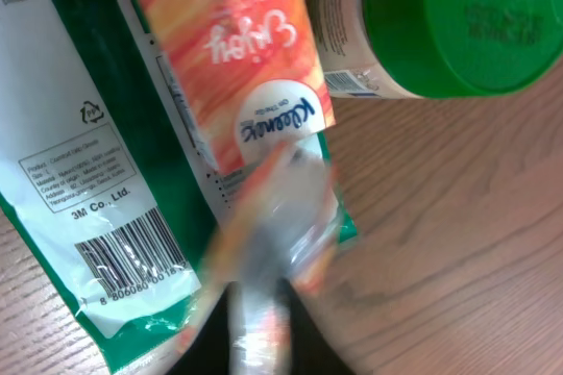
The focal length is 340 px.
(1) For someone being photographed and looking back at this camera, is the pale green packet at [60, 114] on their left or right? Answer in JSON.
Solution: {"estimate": "right"}
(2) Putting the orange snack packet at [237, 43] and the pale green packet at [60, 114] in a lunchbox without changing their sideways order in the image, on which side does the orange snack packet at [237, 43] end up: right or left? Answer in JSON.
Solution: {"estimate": "right"}
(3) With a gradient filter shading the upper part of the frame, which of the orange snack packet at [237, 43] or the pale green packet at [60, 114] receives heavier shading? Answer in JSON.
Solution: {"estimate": "the orange snack packet"}
